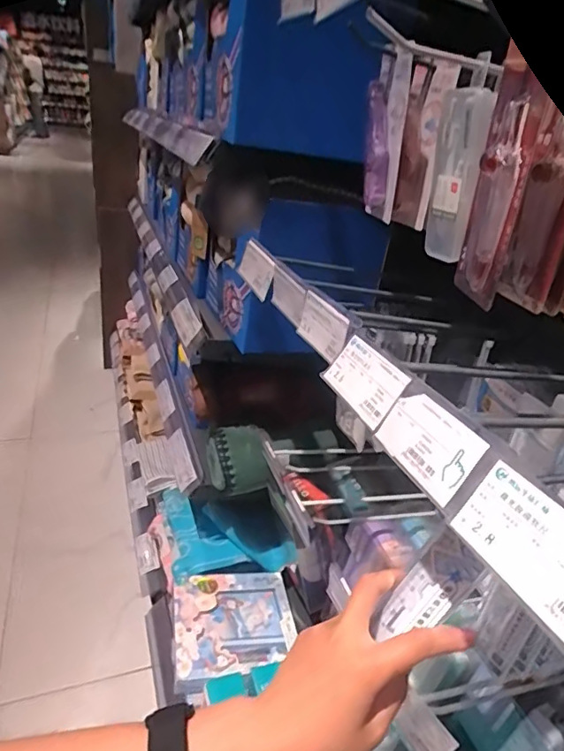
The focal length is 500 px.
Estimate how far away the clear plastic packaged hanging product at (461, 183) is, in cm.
45.4
